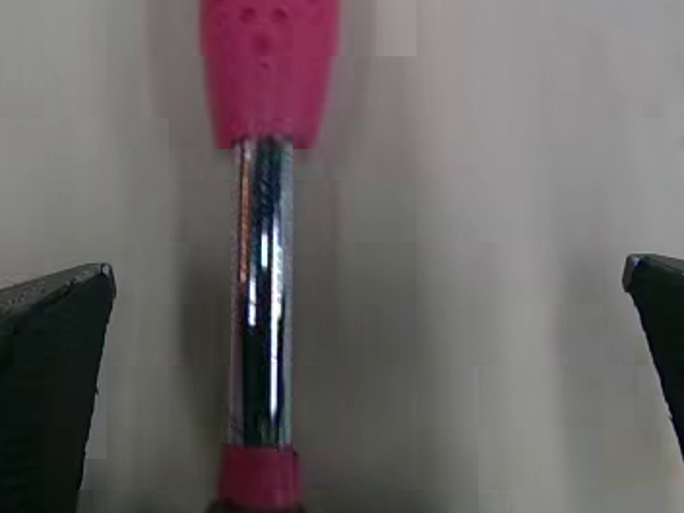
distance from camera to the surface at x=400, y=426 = 4 in
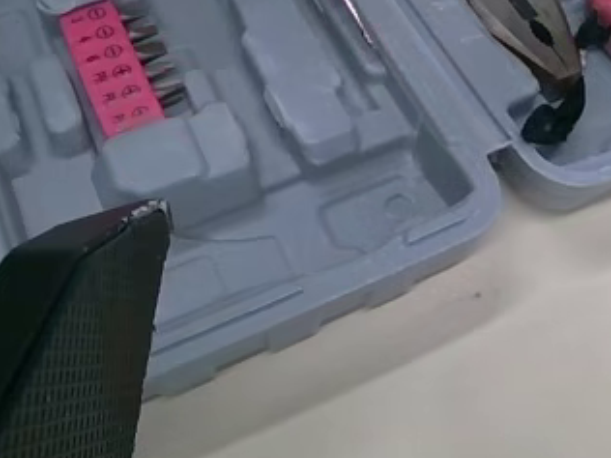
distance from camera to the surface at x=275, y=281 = 7 in
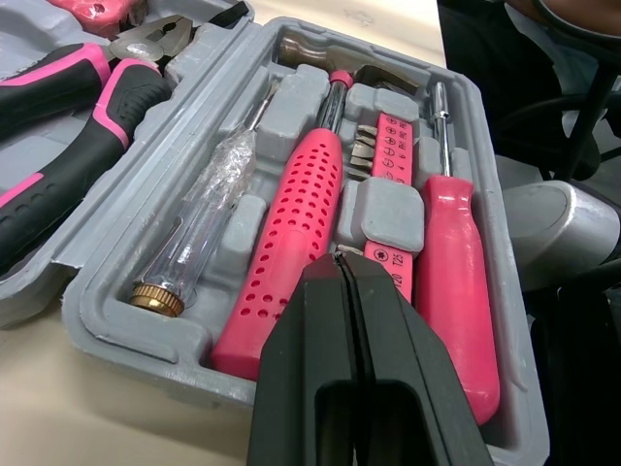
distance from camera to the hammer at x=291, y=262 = 4 in
